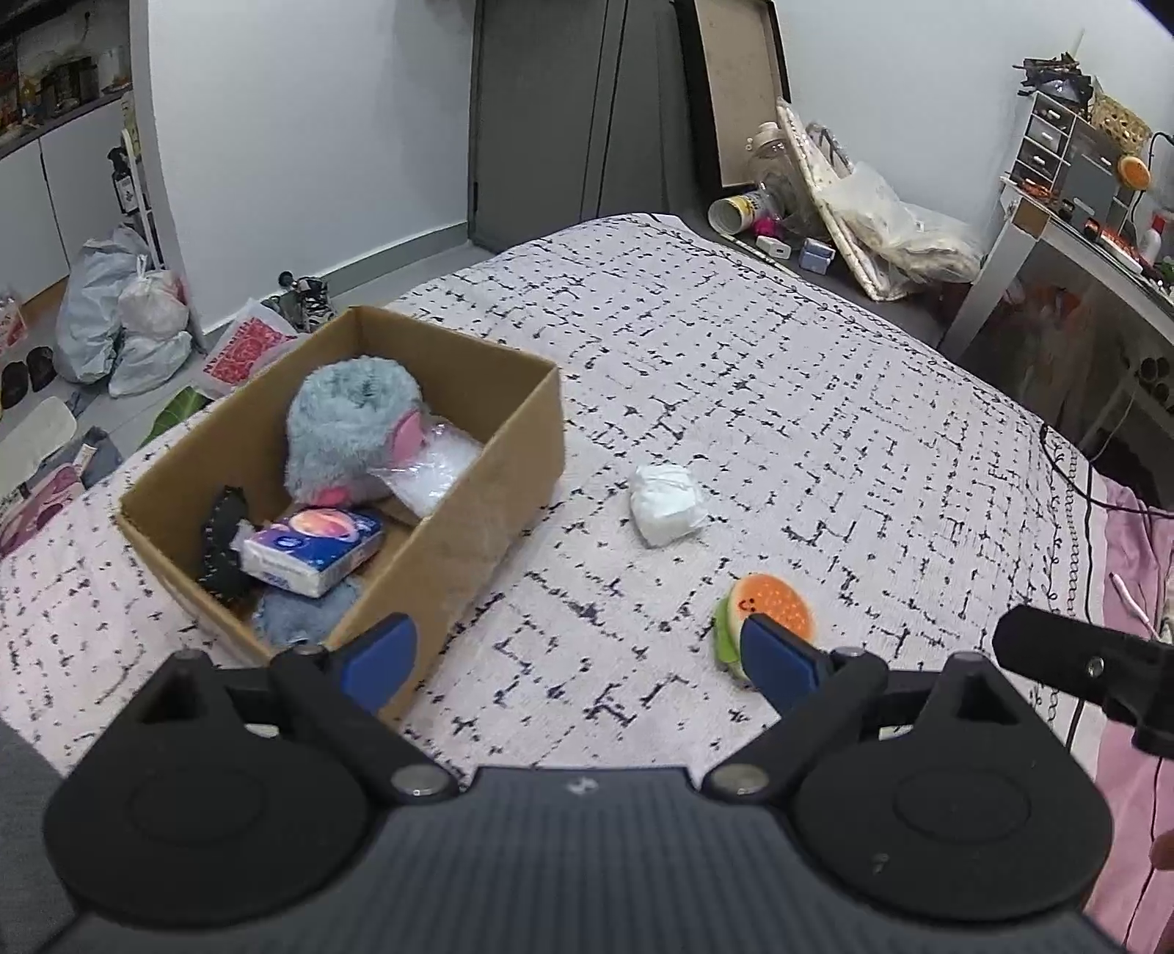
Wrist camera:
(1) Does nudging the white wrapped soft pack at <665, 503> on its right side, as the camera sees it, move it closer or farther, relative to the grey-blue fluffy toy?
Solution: closer
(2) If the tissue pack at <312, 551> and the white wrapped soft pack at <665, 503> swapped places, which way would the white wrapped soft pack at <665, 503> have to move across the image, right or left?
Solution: left
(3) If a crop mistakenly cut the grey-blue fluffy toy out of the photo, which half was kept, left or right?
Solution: right
